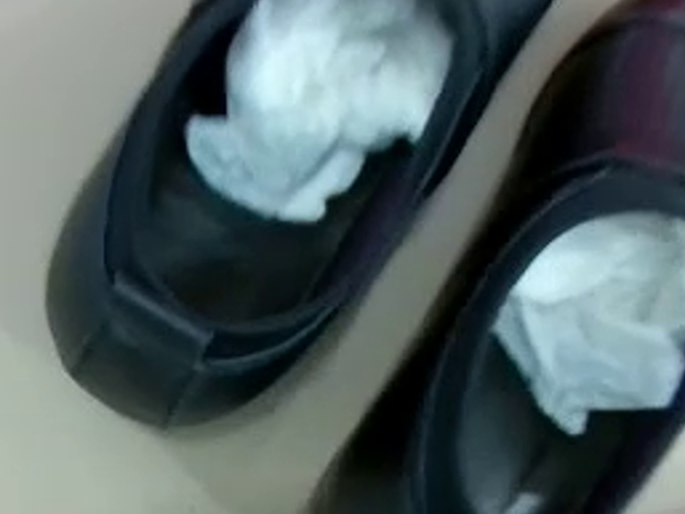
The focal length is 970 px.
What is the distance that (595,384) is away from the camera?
0.27 m

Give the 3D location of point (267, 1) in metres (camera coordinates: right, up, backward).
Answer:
(-0.018, 0.066, -0.244)

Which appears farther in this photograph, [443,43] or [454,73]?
[443,43]

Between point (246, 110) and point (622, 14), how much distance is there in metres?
0.15

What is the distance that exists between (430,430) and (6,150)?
0.530 ft

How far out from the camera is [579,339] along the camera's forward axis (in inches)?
10.72

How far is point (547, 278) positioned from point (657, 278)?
0.101 ft

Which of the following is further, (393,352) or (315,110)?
(393,352)

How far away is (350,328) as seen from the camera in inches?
12.20

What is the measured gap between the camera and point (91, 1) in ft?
1.01

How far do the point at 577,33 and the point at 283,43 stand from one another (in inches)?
5.91

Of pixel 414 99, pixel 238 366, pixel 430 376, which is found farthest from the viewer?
pixel 414 99

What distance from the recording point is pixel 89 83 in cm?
30.3

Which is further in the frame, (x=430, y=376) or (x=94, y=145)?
(x=94, y=145)

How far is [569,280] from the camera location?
26.9 centimetres

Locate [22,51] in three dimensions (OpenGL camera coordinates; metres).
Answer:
(-0.103, 0.068, -0.299)

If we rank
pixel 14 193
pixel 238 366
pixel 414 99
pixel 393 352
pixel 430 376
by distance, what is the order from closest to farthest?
1. pixel 238 366
2. pixel 430 376
3. pixel 414 99
4. pixel 14 193
5. pixel 393 352

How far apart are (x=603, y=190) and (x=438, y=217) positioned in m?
0.09

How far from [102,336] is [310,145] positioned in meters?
0.08

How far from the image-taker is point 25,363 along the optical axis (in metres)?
0.28

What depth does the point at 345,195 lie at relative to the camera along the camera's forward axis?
0.26 metres

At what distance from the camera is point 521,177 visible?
0.993 feet

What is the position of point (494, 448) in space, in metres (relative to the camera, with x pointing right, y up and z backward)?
(0.043, -0.053, -0.266)
